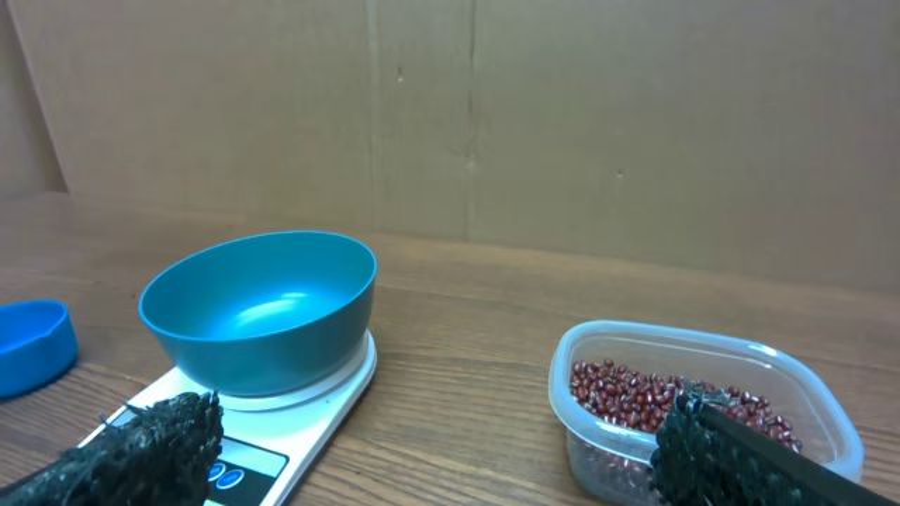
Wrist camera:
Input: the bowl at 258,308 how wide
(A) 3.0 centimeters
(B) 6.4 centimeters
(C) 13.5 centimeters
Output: C
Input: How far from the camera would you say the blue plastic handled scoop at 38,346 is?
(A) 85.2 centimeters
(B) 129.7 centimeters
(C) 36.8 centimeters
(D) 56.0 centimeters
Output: C
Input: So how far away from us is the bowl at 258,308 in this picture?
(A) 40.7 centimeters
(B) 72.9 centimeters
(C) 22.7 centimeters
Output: A
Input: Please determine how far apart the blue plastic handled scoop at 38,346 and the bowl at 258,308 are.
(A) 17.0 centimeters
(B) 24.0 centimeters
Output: A
